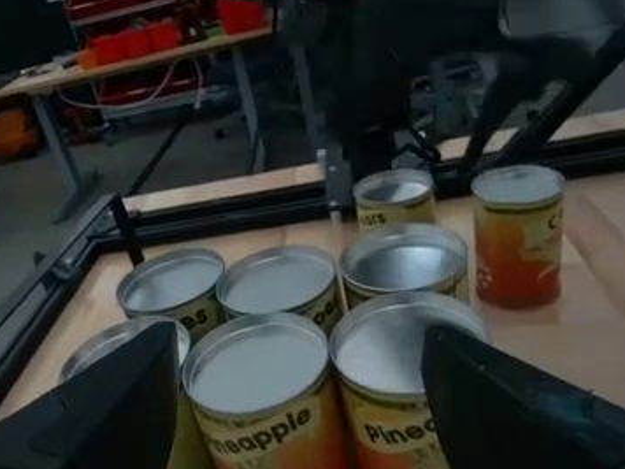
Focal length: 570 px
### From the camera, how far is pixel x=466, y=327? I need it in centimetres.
25.0 centimetres

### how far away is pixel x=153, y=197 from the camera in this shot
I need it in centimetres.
85.2 centimetres

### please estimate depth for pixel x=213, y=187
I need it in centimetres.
83.5 centimetres

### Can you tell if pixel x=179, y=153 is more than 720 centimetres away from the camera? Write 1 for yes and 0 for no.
0

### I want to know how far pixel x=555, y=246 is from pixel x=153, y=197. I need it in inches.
23.3 inches

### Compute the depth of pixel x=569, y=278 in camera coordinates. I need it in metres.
0.494 metres

